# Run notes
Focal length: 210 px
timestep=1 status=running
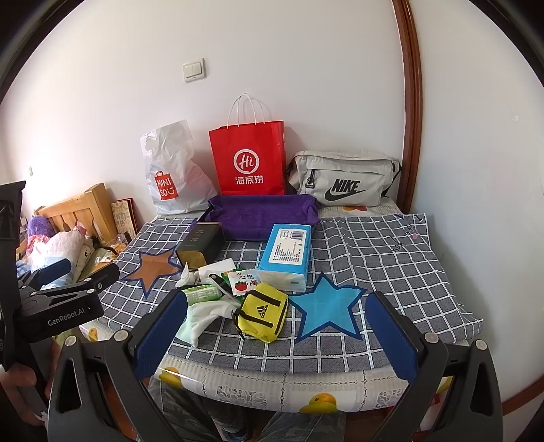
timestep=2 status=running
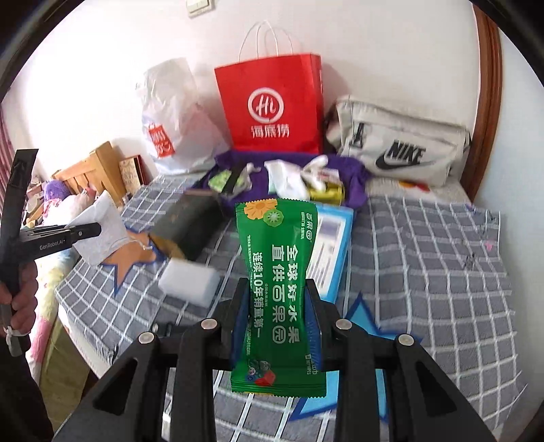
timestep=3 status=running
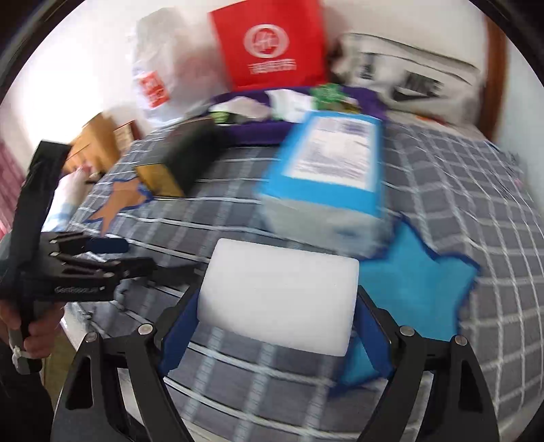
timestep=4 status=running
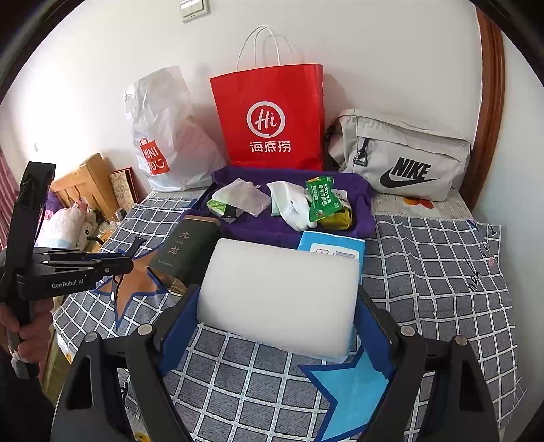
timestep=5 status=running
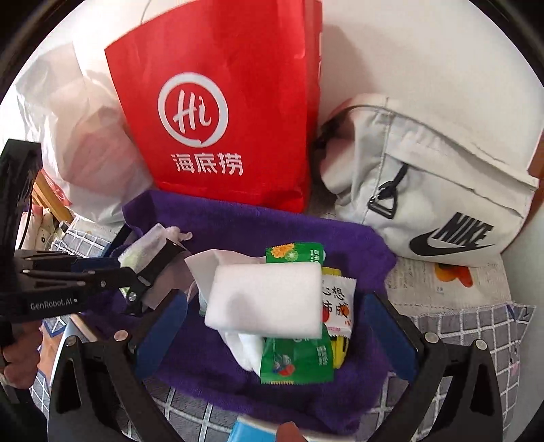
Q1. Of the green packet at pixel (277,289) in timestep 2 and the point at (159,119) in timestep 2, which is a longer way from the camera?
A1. The point at (159,119) in timestep 2

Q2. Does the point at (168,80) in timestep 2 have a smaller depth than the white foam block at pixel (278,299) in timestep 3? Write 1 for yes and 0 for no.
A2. 0

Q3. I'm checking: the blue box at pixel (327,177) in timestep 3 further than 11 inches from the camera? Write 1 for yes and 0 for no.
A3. 0

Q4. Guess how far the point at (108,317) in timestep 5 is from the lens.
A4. 7.2 inches

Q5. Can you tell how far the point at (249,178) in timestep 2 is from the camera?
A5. 17.9 inches

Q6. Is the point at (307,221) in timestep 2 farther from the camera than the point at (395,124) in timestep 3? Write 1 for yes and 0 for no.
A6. 0

